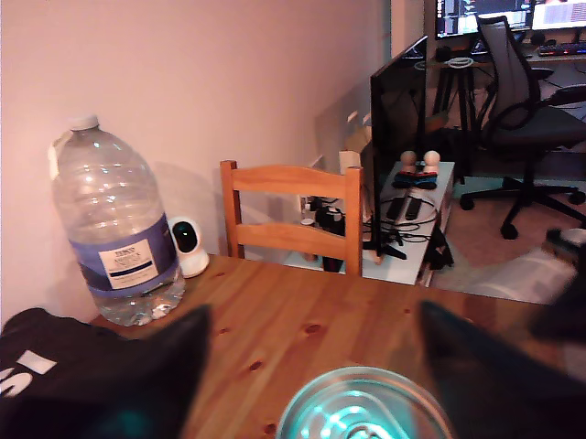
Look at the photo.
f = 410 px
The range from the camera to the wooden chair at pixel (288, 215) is 143.4 cm.
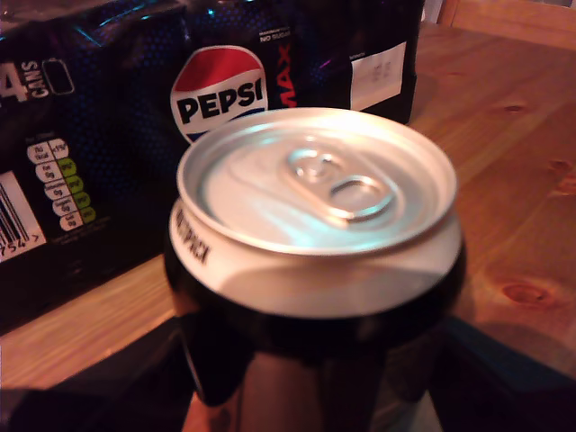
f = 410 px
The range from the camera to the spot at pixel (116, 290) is 20.7 cm.
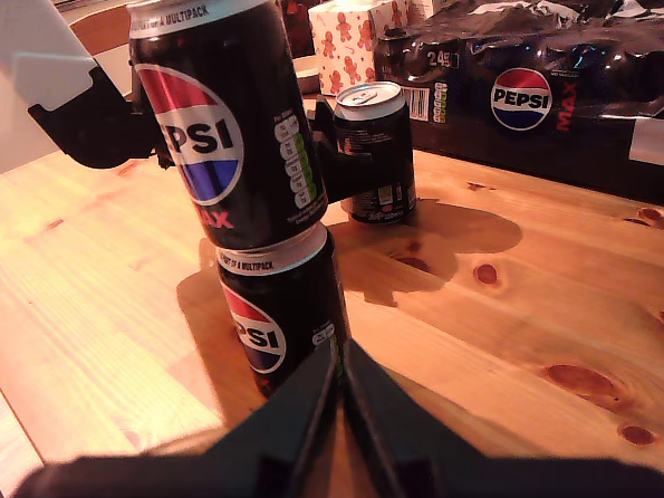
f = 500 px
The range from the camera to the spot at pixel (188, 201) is 57.0 cm.
